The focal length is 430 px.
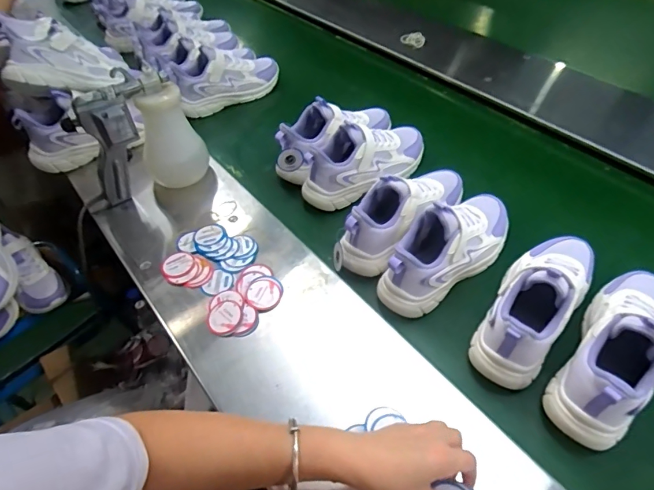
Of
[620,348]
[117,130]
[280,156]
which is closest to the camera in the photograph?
[620,348]

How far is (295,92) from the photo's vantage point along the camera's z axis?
1047 mm

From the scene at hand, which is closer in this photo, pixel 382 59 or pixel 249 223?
pixel 249 223

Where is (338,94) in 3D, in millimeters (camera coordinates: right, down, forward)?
(28, -368, 1038)

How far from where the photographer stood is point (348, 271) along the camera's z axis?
2.070 ft

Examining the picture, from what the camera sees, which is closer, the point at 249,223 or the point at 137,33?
the point at 249,223

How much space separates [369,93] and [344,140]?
0.347 metres

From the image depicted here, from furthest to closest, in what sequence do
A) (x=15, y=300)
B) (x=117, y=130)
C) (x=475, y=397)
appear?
(x=15, y=300)
(x=117, y=130)
(x=475, y=397)

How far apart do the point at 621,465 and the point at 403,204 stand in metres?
0.398

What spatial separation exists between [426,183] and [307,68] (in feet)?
2.019

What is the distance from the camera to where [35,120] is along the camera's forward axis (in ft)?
2.403

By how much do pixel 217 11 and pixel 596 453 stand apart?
5.018 feet

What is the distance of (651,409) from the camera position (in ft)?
1.671

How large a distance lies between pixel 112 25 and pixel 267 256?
867 millimetres

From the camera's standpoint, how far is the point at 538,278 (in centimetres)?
49.8

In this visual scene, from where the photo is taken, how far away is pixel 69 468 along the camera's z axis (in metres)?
0.290

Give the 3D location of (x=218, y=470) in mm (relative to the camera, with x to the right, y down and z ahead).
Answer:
(-95, 196, 370)

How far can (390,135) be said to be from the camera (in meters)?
0.769

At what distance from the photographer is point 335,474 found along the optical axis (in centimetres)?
36.4

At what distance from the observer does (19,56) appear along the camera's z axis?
707 mm

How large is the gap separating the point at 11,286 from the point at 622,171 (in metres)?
1.136

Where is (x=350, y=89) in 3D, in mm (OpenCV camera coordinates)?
(59, -382, 1047)

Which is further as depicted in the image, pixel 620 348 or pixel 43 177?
pixel 43 177
